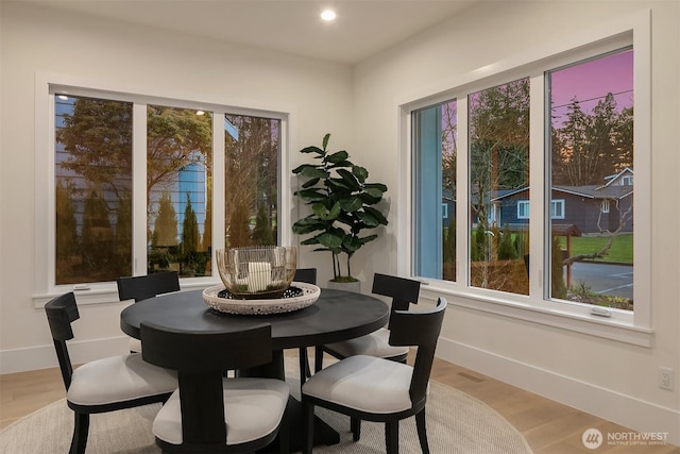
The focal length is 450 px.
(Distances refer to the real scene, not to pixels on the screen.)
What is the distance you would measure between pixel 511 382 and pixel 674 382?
105cm

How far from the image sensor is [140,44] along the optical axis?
3.97 meters

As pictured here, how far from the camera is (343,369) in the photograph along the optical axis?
208 cm

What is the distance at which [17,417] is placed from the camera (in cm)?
271

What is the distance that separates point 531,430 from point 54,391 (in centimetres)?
309

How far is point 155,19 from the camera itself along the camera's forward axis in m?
3.85

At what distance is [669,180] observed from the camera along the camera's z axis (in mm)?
2406

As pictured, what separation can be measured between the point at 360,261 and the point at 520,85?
239 cm

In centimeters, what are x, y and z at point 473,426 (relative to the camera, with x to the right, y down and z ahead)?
(76, 113, 257)

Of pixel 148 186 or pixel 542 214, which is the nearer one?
pixel 542 214

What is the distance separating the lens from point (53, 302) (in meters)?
2.10

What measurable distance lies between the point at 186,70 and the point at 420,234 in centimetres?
268

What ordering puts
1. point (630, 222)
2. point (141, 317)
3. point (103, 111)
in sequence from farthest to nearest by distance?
1. point (103, 111)
2. point (630, 222)
3. point (141, 317)

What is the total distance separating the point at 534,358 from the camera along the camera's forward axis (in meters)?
3.12

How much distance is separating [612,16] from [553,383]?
7.54 ft

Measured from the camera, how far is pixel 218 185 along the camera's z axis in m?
4.40

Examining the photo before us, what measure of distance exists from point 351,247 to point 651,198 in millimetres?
2445

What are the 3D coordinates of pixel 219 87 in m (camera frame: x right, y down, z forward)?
(-1.15, -1.33, 4.31)

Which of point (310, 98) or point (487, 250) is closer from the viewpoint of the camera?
point (487, 250)

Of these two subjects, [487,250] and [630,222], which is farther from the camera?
[487,250]

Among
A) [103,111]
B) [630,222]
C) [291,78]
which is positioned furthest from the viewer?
[291,78]

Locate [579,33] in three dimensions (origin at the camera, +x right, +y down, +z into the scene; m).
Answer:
(1.50, -1.21, 2.82)

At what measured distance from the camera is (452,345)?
3.79 metres
